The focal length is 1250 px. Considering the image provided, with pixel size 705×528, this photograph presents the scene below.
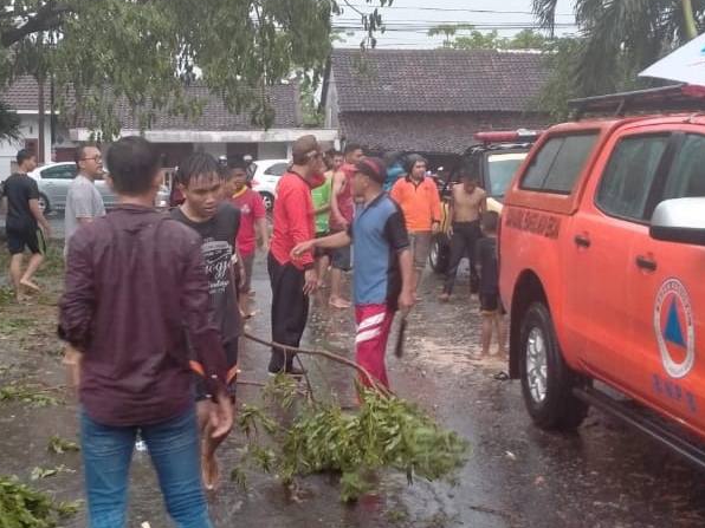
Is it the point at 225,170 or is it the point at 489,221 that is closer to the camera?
the point at 225,170

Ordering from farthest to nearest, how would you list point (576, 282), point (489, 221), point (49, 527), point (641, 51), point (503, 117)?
point (503, 117), point (641, 51), point (489, 221), point (576, 282), point (49, 527)

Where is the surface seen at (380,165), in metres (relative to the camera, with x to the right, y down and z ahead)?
(0.17, -0.60, 7.78)

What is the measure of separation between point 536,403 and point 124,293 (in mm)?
4572

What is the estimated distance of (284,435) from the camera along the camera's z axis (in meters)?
6.98

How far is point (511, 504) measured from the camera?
6.52 m

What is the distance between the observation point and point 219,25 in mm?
20115

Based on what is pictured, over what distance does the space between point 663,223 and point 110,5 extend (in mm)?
15085

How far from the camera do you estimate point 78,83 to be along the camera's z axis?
1954cm

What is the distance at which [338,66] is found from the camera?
1956 inches

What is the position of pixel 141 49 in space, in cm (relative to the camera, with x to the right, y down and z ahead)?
(-330, -336, 1940)

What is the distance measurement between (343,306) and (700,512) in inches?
351

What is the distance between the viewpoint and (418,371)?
10.6 meters

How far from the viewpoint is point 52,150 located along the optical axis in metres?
50.8

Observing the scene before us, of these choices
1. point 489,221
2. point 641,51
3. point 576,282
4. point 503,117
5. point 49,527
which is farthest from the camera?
point 503,117

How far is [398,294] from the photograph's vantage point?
7743 mm

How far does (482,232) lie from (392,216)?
5.59 m

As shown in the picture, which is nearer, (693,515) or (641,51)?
(693,515)

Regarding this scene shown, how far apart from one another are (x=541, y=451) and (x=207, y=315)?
3913mm

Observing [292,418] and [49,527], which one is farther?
[292,418]

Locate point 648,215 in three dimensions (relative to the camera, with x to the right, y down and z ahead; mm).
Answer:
(1542, -249, 6702)

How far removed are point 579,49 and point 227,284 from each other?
17.2 meters

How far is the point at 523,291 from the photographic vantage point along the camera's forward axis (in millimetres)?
8456
